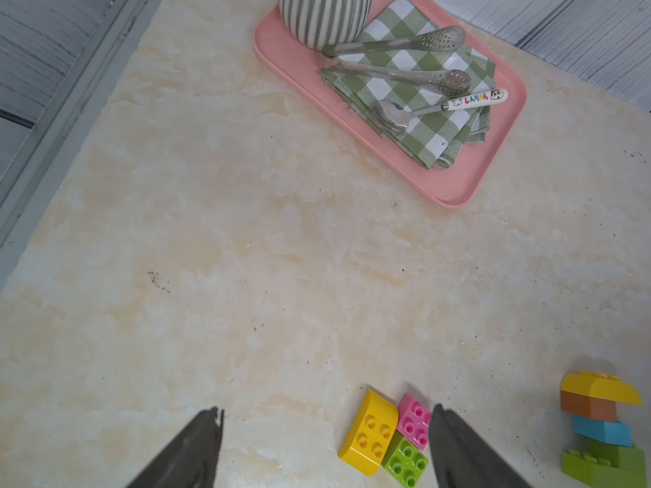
- Estimate how far from the lens the spot at (633, 198) is. Answer in inches.
- 15.5 in
- Find the depth of the spot at (86, 363). Answer in inches.
- 9.3 in
- What's the range from the camera to the spot at (575, 70)? Answer in inches.
- 16.4 in
- Estimate how far from the lens the spot at (411, 462) is. Answer in inches.
- 9.9 in
- Tell me the distance between the camera and the spot at (424, 126). Answer in inches.
- 13.2 in
- How far apart are the spot at (86, 363) and the spot at (633, 198) in real space, point to point? Answer in inches.
- 25.8 in
